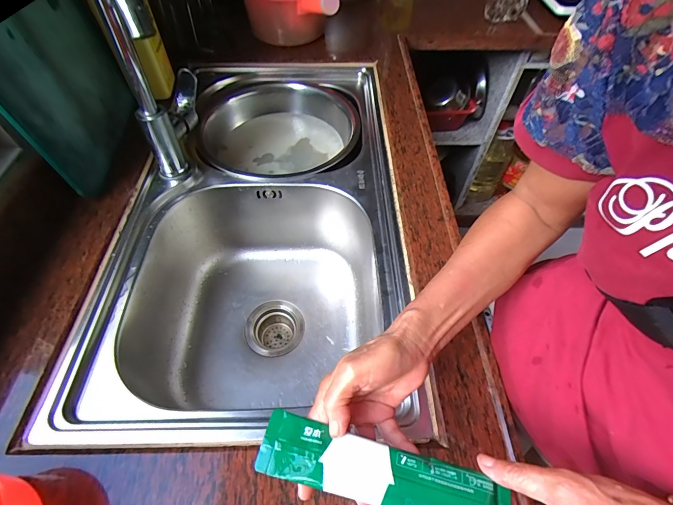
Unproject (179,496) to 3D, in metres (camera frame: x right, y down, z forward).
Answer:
(-0.144, 0.224, 0.306)

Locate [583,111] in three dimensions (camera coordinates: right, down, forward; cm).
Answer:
(14.7, -8.4, 20.9)

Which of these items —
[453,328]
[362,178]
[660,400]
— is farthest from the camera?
[362,178]

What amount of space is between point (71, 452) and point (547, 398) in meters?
0.451

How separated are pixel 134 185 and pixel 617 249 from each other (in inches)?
24.04

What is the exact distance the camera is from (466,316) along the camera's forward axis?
317 mm

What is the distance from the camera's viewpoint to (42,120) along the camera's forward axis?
1.432 ft

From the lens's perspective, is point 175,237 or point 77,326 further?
point 175,237

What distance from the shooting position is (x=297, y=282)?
700 mm

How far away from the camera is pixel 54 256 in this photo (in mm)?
450

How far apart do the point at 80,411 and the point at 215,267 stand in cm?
35.9

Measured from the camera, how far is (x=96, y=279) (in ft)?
1.447

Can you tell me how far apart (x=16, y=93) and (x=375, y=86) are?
2.031 ft

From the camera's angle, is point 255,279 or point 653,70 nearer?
point 653,70

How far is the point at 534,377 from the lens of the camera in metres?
0.322

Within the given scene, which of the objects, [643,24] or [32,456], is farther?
[32,456]

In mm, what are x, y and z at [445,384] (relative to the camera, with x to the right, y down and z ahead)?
(119, 145, 374)

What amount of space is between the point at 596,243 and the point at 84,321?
0.519m

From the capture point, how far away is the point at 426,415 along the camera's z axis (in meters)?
0.361

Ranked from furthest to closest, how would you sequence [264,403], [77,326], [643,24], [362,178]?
[362,178], [264,403], [77,326], [643,24]

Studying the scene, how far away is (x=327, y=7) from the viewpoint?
69.5cm

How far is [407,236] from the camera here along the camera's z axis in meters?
0.499

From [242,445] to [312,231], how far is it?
0.433 meters
